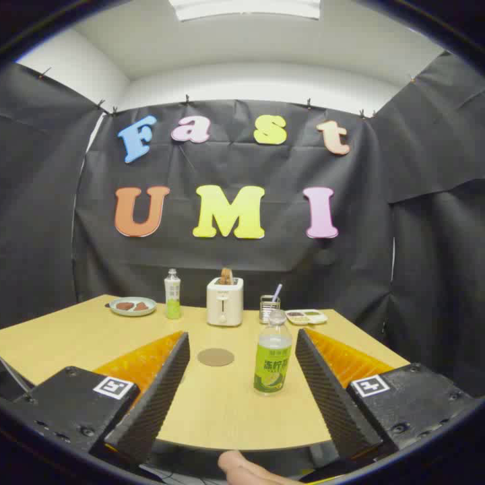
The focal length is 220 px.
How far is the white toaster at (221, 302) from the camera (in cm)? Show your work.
Actual size ≈ 12.1 cm
Edges: (207, 302), (242, 302)
Size in pixels = 242 - 207 = 35 px
Distance = focal length * actual size / size in pixels = 220 * 12.1 / 35 = 76.1 cm
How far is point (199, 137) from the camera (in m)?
1.037
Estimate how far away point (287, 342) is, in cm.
32.0
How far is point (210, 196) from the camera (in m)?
1.017
